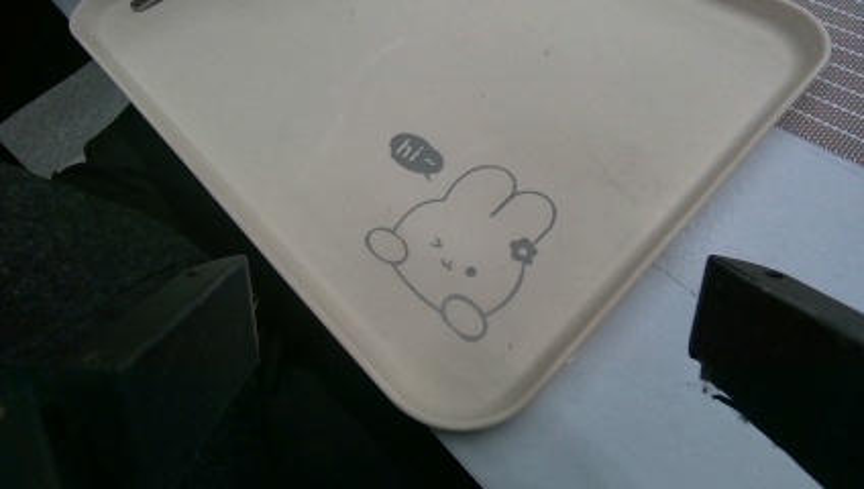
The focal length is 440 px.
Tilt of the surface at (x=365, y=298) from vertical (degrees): 88°
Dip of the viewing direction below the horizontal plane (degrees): 61°
